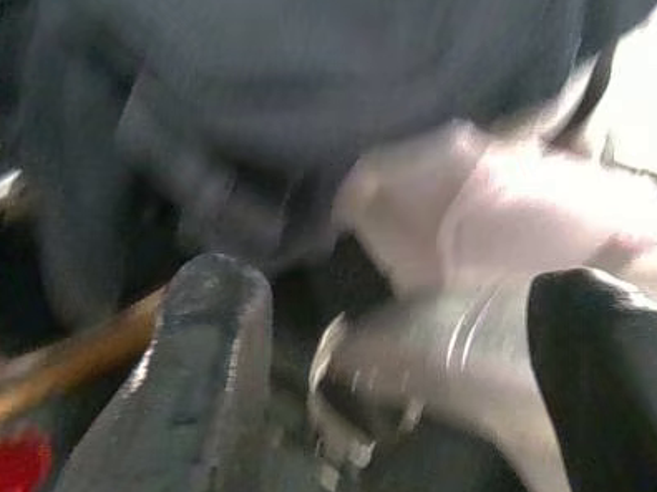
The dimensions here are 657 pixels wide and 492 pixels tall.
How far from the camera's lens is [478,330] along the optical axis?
1.385 ft

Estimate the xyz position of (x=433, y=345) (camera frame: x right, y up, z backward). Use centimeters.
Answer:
(7.0, -6.5, -44.7)

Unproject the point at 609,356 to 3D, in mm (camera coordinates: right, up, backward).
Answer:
(31, -12, -74)

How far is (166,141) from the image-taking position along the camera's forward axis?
0.18m

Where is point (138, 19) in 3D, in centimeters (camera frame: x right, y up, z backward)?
(-4.3, 5.2, -15.3)

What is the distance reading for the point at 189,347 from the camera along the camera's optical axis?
0.07 meters

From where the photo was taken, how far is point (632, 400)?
2.69 inches

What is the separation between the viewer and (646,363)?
7.0 cm

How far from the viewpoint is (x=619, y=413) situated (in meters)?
0.07

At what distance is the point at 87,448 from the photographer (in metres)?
0.06

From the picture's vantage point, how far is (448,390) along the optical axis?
47.1cm

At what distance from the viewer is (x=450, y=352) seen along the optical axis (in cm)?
44.2
